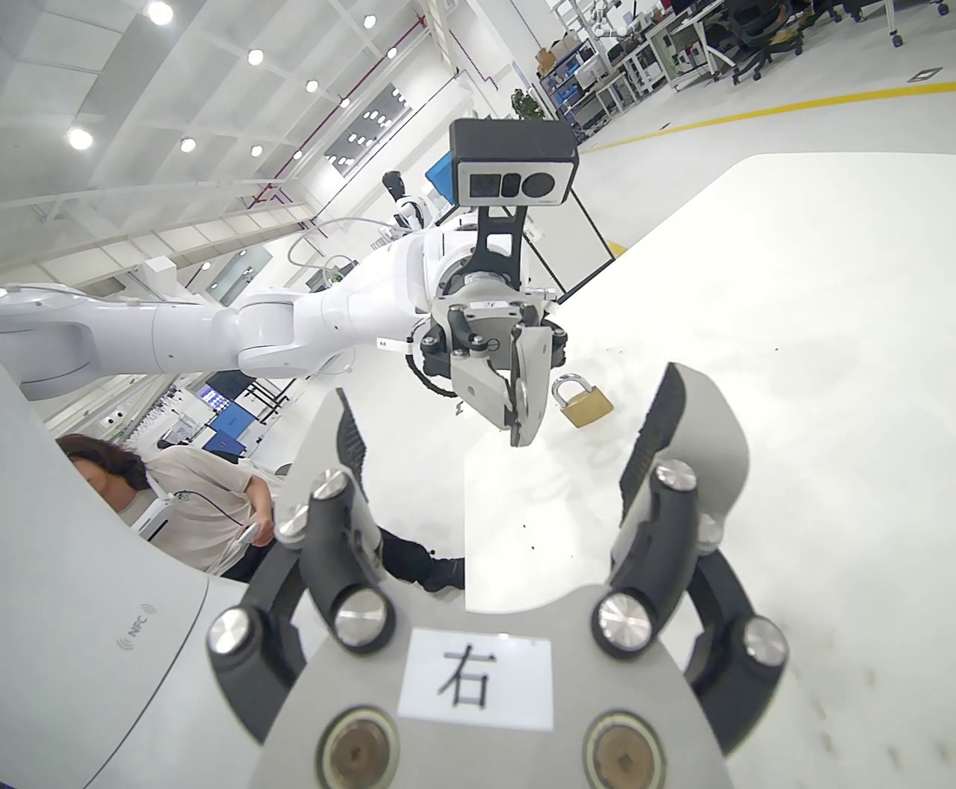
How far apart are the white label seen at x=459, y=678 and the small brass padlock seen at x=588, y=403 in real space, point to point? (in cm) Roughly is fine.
33 centimetres.
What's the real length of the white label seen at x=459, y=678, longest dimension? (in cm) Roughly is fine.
2 centimetres.
